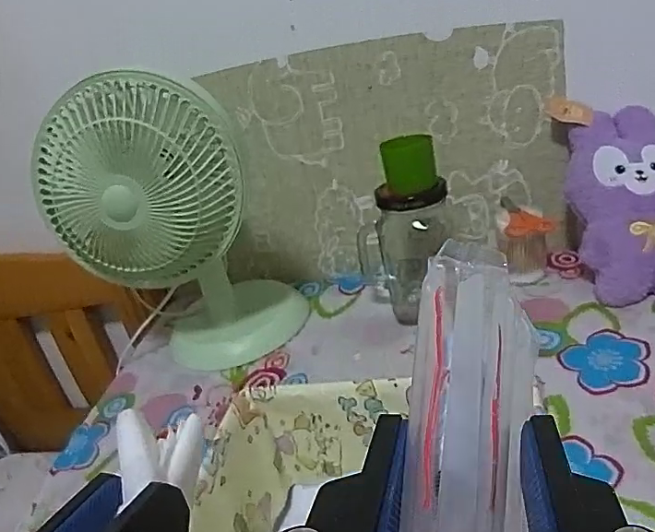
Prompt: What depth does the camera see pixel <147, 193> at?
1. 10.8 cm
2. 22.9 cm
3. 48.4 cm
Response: 3

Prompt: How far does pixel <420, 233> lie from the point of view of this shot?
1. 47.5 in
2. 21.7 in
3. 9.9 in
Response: 2

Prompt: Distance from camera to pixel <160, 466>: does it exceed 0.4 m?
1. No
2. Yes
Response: 1

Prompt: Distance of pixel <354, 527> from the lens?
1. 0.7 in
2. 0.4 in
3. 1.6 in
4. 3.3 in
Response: 4

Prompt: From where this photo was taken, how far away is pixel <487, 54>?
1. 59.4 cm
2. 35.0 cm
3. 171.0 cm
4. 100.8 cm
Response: 1

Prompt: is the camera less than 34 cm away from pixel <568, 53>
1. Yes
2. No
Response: 2

